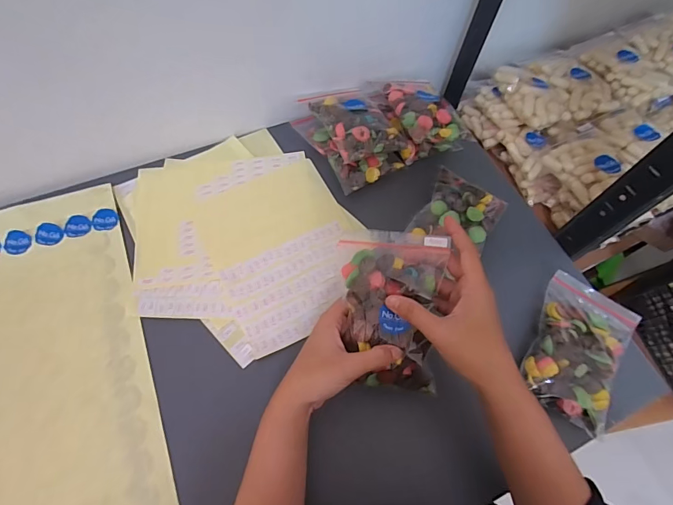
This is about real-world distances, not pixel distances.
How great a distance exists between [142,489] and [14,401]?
0.493ft

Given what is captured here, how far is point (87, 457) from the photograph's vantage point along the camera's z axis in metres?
0.346

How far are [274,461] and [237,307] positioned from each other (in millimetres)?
165

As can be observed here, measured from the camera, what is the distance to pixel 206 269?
429mm

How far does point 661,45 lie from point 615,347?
49.1 cm

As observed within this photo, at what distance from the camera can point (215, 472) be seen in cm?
35.6

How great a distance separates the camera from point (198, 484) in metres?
0.348

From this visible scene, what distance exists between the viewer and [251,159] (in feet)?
1.639

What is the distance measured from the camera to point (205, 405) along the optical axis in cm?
37.5

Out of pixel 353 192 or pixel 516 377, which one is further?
pixel 353 192

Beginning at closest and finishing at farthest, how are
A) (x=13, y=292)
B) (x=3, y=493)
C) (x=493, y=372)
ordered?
1. (x=493, y=372)
2. (x=3, y=493)
3. (x=13, y=292)

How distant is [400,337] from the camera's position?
12.92 inches

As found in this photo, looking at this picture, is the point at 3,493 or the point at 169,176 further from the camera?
the point at 169,176

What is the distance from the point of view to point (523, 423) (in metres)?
0.275

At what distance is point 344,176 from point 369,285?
184 mm

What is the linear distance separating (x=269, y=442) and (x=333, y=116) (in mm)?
355

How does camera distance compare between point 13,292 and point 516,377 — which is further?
point 13,292

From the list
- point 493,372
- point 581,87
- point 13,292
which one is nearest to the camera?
point 493,372

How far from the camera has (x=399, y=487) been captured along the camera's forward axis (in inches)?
14.03

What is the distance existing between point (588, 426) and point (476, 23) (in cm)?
46.8

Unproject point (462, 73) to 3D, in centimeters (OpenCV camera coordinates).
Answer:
(17.4, -24.7, 53.1)

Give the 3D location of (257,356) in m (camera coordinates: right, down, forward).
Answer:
(-0.080, 0.105, 0.389)

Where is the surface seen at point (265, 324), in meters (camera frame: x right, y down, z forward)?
(-0.075, 0.076, 0.406)
